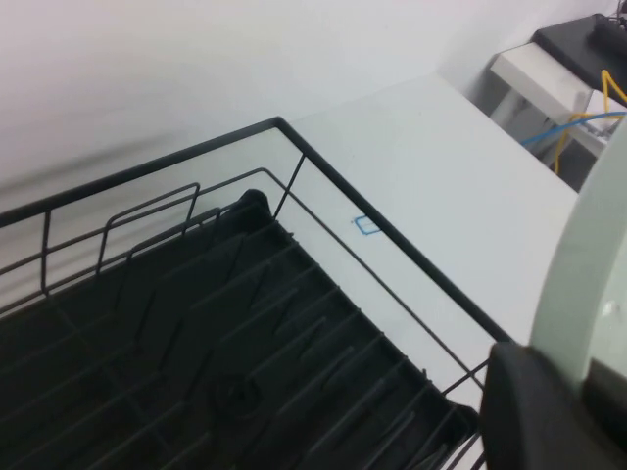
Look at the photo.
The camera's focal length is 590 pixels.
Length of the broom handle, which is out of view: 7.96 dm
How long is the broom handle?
The broom handle is 7.96 dm long.
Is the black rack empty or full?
The black rack looks empty.
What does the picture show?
A black wire rack with a dark base sits on a white surface beside a pale wall, with part of a gripper at the right edge and some cables behind it.
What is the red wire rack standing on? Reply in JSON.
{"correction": "the wire rack is black, not red", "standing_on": "a white surface"}
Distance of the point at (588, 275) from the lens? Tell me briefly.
Looks like 9.9 cm.
